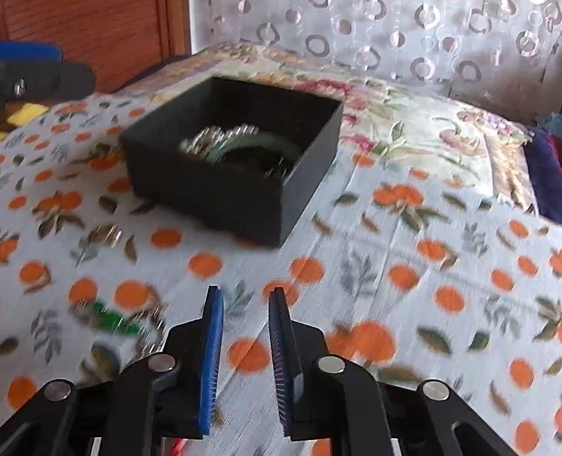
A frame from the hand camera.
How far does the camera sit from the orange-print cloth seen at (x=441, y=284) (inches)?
8.0 in
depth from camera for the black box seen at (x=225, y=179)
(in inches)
7.6 in
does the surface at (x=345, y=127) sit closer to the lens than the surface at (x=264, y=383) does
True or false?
false
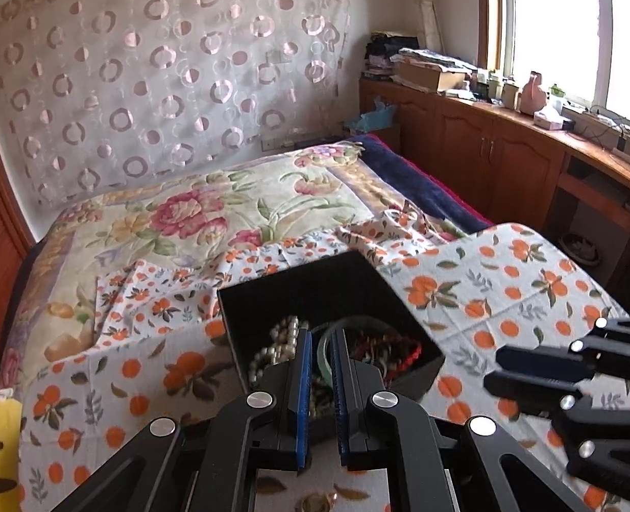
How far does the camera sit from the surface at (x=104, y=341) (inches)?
20.7 in
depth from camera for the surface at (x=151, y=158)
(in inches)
67.2 in
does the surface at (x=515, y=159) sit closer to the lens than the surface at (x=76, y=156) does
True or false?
true
